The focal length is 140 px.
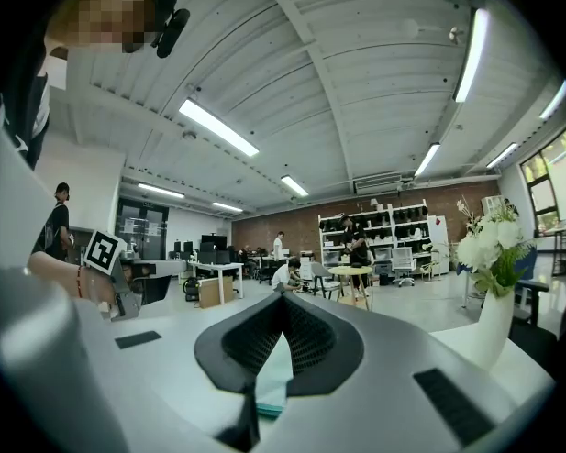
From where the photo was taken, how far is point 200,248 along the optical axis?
2937 millimetres

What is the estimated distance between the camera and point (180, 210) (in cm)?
475.7

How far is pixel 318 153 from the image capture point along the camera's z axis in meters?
2.564

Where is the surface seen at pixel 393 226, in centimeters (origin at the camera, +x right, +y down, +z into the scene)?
(280.8, 1.9, 297.9)

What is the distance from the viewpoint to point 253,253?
17.826 ft

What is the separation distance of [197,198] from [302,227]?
12.803ft

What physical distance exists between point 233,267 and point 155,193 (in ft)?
12.416

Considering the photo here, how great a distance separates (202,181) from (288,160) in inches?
93.35

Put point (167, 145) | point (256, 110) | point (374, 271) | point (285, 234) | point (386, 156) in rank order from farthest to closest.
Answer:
1. point (285, 234)
2. point (374, 271)
3. point (386, 156)
4. point (167, 145)
5. point (256, 110)

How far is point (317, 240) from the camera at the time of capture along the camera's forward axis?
4.478 meters

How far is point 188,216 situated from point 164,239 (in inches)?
51.22

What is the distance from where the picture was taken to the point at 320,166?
3027 millimetres

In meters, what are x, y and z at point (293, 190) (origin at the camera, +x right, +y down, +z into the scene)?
(0.317, -1.138, 4.275)

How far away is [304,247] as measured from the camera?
4679mm

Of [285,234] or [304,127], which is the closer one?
[304,127]

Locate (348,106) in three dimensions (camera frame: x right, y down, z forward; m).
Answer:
(0.908, -1.667, 1.469)

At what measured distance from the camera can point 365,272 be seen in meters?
1.529

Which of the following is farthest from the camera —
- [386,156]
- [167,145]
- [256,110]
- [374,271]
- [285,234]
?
[285,234]

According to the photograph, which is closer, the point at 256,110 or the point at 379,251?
the point at 256,110

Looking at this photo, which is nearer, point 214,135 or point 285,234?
point 214,135

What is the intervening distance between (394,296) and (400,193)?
2923mm

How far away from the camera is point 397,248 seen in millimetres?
2598

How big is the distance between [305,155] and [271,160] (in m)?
0.712
